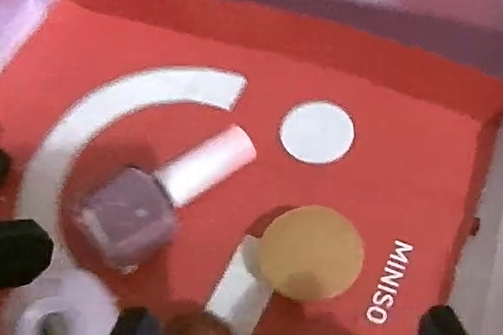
If this photo were flipped top-to-bottom, would the tan ball be to the right or left of the purple nail-polish bottle at (133, 216)? Answer in JSON.
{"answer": "right"}
To put the purple nail-polish bottle at (133, 216) dead centre, is aiming the camera a bit more to the left the correct fix? Answer in JSON.
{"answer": "yes"}
